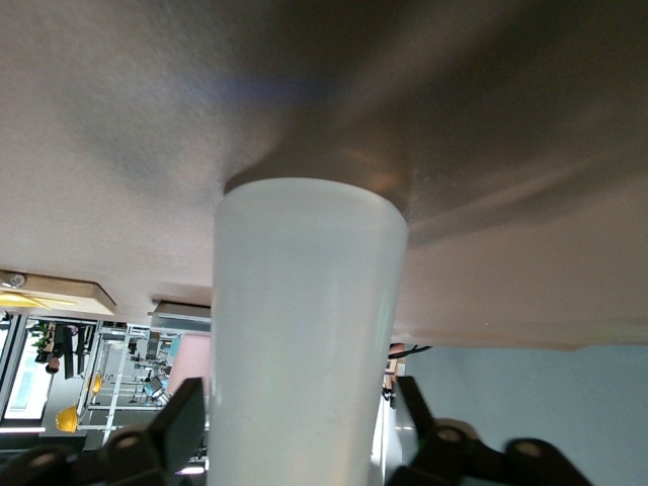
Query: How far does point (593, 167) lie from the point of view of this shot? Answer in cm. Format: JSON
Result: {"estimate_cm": 9.8}
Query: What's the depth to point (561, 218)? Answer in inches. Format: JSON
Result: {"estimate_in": 5.2}
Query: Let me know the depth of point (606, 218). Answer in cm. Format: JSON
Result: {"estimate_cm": 13.0}
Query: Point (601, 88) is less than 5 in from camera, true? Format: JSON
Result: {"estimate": true}
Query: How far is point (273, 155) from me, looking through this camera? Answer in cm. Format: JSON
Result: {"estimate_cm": 10.7}
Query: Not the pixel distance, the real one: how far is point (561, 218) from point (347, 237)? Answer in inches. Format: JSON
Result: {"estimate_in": 3.0}
